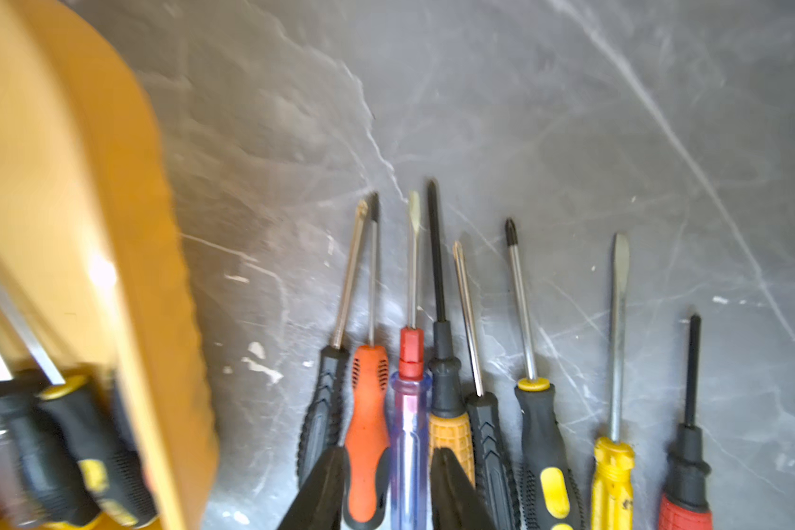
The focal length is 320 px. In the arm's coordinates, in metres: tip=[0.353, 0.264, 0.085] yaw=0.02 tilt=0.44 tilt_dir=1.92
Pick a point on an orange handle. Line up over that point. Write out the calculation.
Orange handle: pixel (367, 441)
Where the gripper would land: (397, 387)
Gap right in the picture: about -0.013 m
Gap up in the picture: about -0.024 m
Picture right, in the arm's axes = (cos(yaw), sin(yaw)) = (cos(0.02), sin(0.02)) = (1.000, 0.020)
Picture up, in the arm's axes = (-sin(yaw), cos(yaw)) = (-0.020, 1.000)
Move = gap right * picture right + gap up * picture up = -0.013 * (1.000, 0.020) + (-0.024) * (-0.020, 1.000) = (-0.013, -0.024) m
Goal = tip + move = (0.353, 0.264) + (-0.013, -0.024) = (0.340, 0.240) m
Distance to move = sqrt((-0.013)^2 + (-0.024)^2) = 0.027 m
Already lined up (within 0.02 m)? 0.027 >= 0.02, so no
